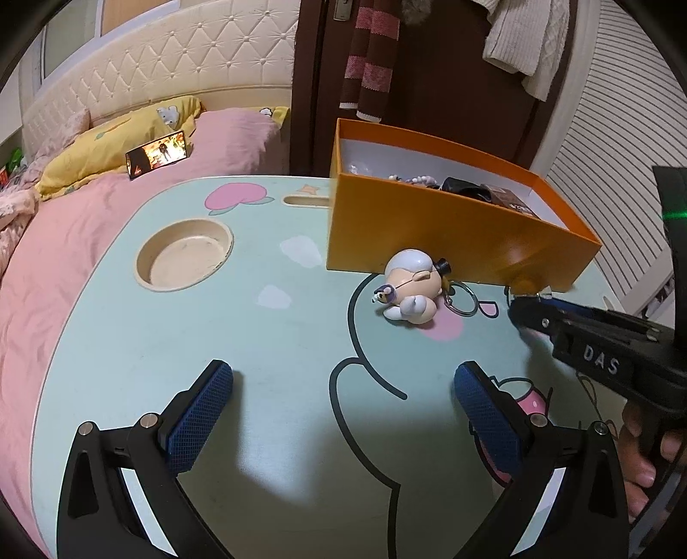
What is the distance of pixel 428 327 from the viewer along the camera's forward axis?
151 mm

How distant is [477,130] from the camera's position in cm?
63.2

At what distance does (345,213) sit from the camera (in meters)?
0.134

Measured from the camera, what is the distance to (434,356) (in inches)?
5.41

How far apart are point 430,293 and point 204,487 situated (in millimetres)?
147

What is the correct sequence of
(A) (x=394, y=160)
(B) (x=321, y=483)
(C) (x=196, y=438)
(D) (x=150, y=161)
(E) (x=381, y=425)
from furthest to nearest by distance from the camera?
1. (D) (x=150, y=161)
2. (A) (x=394, y=160)
3. (E) (x=381, y=425)
4. (B) (x=321, y=483)
5. (C) (x=196, y=438)

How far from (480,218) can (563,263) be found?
0.108 metres

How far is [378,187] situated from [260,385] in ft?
0.362

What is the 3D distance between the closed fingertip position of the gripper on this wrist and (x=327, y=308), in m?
0.032

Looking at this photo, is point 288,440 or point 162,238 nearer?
point 288,440

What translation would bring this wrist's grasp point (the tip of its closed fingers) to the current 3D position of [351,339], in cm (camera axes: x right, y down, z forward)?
(0.5, -0.8, 0.8)

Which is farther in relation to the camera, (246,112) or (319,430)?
(246,112)

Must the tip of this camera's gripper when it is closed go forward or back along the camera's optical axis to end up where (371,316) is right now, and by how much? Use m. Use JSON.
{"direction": "forward", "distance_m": 0.020}

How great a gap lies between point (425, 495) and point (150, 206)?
0.302 meters

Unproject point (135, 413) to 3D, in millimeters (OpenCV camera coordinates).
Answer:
(-103, 62, 90)

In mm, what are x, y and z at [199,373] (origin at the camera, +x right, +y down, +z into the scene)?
(-71, 42, 113)

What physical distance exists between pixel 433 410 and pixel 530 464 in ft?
0.237

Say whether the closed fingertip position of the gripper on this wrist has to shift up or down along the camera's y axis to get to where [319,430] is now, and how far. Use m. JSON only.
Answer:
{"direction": "down", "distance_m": 0.028}

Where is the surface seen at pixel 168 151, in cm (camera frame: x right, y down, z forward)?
(-39.1, -31.0, 44.4)

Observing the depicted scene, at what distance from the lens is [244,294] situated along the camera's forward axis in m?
0.149

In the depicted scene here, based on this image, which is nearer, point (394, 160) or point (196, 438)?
point (196, 438)

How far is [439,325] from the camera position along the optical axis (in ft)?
0.500

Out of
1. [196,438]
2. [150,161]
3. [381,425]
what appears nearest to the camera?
[196,438]

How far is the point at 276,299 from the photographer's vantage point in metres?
0.150

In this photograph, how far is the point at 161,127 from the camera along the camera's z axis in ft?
1.392

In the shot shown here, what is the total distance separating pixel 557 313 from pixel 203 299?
208 mm

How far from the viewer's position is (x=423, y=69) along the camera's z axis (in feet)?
1.694
